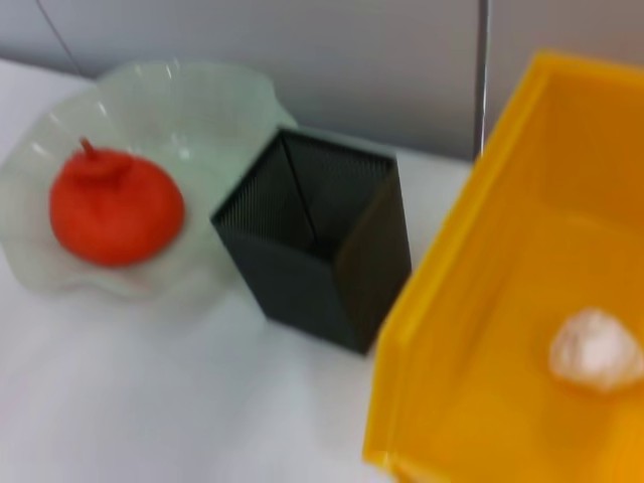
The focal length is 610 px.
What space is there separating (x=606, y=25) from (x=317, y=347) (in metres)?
0.25

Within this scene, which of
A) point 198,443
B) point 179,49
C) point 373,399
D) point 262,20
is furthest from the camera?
point 179,49

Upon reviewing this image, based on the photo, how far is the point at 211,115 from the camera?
18.71 inches

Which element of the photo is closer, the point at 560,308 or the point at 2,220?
the point at 560,308

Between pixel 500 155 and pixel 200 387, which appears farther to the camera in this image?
pixel 200 387

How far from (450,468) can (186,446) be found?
146 millimetres

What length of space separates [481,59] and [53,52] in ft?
1.39

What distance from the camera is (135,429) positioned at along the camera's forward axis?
35.9 cm

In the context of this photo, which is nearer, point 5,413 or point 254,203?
point 254,203

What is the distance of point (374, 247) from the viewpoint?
1.033 feet

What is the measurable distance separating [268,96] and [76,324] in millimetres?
203

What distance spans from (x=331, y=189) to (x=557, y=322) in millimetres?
150

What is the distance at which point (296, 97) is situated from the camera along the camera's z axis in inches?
20.12

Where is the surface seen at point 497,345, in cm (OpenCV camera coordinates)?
(9.6, 5.8, 34.9)

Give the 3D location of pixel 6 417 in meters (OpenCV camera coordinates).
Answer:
(-0.199, 0.107, 0.379)

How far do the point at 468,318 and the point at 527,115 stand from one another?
0.11 meters

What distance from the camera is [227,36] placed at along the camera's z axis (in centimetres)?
48.5

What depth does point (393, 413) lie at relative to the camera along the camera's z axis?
0.26 metres

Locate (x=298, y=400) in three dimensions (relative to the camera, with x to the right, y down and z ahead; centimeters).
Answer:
(-1.7, 9.1, 35.1)

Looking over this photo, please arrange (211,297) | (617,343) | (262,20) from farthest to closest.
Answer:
(262,20) > (211,297) > (617,343)

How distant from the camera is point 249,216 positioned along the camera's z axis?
0.33 metres

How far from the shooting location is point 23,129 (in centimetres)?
54.7

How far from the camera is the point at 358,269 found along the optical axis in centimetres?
30.6
